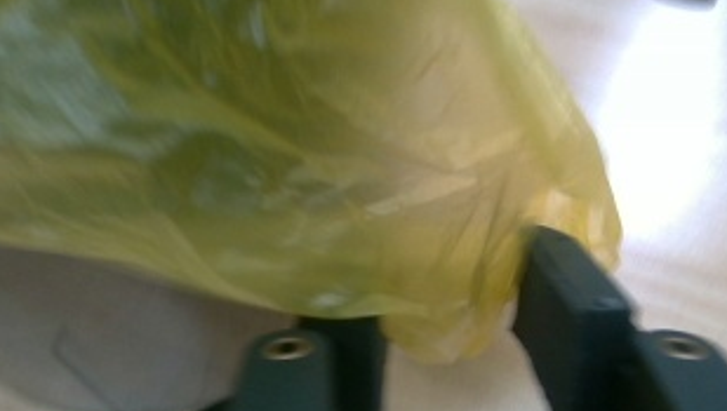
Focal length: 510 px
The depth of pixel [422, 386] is 14 cm.
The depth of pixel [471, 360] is 15 cm.
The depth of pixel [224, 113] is 8 cm.
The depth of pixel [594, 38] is 29 cm.
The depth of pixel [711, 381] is 6 cm.
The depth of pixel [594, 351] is 7 cm.
